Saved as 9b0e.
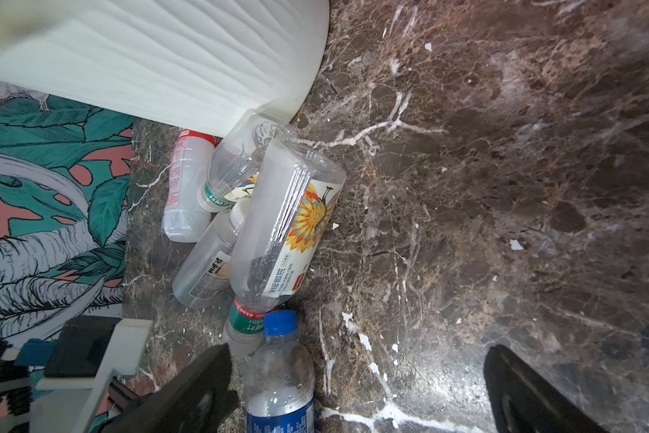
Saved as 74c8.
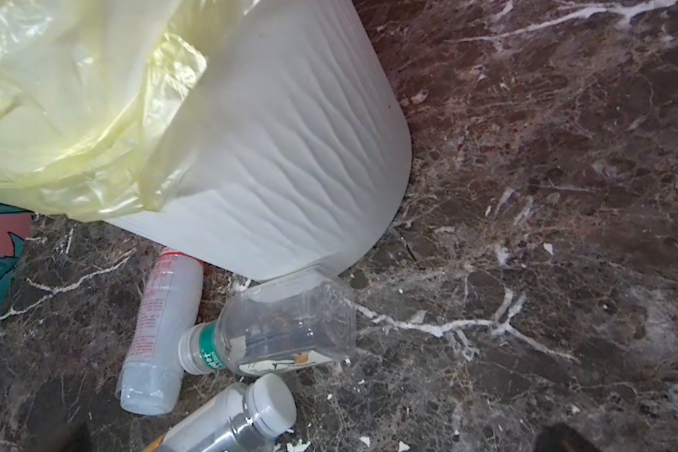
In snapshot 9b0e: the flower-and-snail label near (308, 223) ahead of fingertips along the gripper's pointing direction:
12.4 cm
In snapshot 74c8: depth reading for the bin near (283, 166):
26.9 cm
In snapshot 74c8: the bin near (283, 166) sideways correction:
1.7 cm left
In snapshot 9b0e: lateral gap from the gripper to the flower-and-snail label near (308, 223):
4.1 cm left
